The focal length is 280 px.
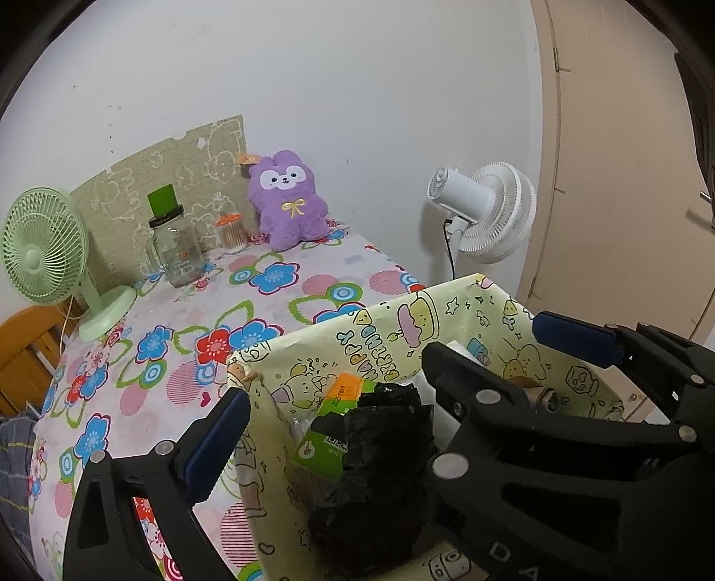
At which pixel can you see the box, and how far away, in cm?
(447, 313), 20.1 cm

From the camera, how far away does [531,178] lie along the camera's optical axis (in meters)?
0.892

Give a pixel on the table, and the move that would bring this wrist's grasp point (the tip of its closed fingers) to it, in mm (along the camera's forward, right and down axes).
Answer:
(188,358), offset (163, -215, 23)

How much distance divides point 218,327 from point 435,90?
2.556 feet

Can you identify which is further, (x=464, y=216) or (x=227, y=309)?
(x=464, y=216)

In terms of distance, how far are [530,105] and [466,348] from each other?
1.089 metres

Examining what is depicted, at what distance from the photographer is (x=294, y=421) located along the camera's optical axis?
200 mm

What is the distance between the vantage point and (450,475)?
47 millimetres

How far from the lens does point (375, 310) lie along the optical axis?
0.582 ft

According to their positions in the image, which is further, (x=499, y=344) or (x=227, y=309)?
(x=227, y=309)

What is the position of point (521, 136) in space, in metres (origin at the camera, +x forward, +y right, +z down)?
(0.753, 0.611, -0.665)

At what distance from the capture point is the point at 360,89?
1.618 feet

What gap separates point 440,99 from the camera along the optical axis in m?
0.577

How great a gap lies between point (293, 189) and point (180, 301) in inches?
11.41

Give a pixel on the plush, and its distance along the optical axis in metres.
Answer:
(288, 199), 0.467 metres

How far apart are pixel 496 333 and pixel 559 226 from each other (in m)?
1.024

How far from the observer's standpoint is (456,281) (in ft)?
0.638

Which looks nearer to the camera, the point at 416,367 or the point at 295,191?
the point at 416,367

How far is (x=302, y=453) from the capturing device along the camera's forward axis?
14.5 centimetres

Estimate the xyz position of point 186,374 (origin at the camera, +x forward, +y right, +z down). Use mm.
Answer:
(273, -206, 74)
